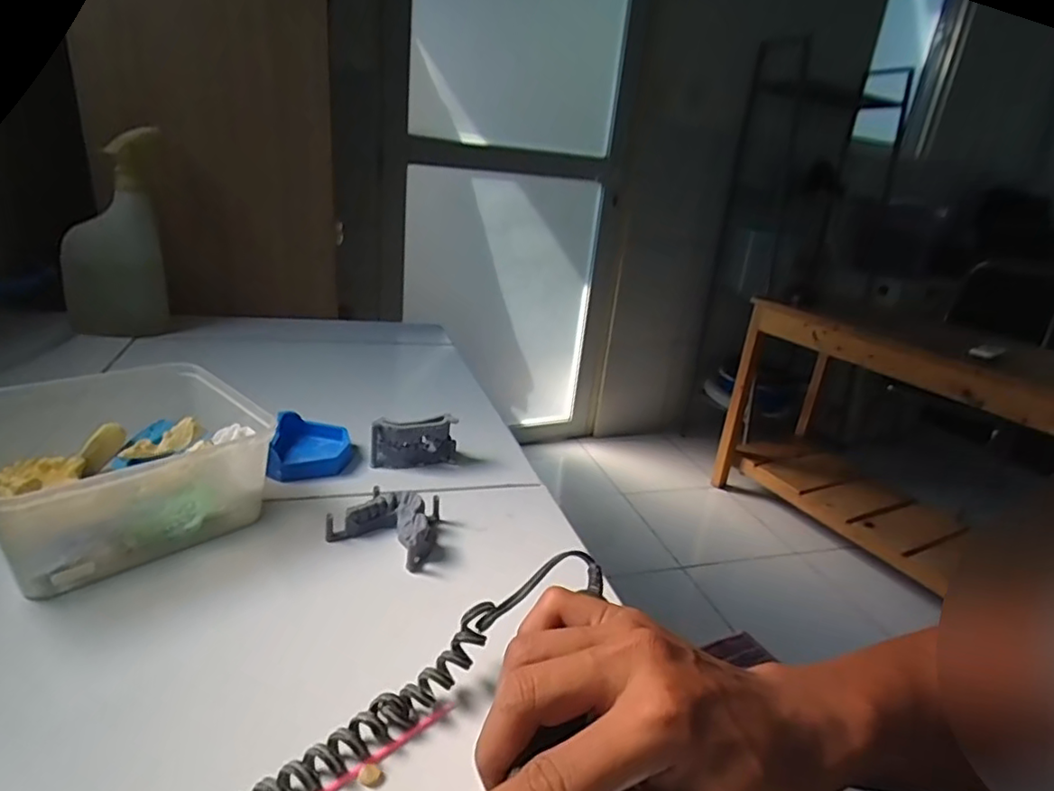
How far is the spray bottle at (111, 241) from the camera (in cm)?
71.4
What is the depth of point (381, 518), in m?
0.399
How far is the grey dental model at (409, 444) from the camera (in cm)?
51.4
